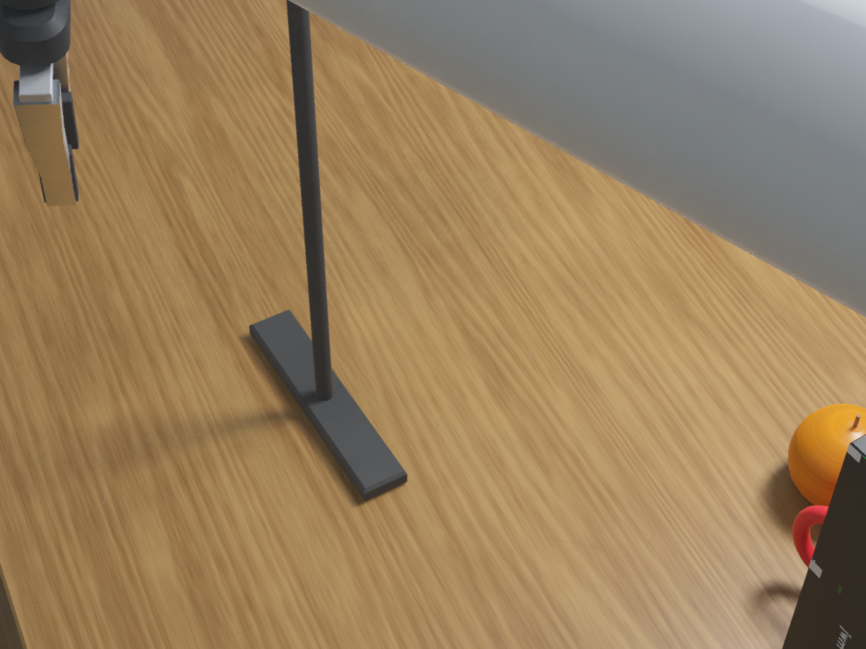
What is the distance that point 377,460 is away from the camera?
94.4 cm

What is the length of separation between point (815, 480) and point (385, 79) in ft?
1.639

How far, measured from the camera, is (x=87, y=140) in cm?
116.5

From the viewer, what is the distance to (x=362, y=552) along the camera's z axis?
912mm

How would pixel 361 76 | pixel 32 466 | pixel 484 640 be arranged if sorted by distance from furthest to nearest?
pixel 361 76, pixel 32 466, pixel 484 640

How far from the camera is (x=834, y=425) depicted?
2.964 ft

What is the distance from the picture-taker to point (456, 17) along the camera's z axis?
404 millimetres

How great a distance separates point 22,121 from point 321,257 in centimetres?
20.9

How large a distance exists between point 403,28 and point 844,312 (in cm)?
69.2

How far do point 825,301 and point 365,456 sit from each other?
1.126ft

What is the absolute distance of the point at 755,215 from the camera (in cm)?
35.3

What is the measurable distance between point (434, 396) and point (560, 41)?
0.628m

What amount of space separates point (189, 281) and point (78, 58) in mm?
275

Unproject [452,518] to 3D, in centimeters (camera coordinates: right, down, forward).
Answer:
(1.2, 11.7, 92.9)

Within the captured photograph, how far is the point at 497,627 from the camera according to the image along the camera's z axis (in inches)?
34.56

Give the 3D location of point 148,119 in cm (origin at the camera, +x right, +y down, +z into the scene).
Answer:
(-21.9, -15.8, 118.3)

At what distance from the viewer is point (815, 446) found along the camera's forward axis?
2.959 ft

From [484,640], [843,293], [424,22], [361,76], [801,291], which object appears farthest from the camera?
[361,76]

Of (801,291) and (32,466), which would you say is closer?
(32,466)

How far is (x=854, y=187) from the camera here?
0.328m

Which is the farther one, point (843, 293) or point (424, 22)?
point (424, 22)

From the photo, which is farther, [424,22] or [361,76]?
[361,76]

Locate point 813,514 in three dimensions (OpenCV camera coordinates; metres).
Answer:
(0.211, 0.105, 0.853)
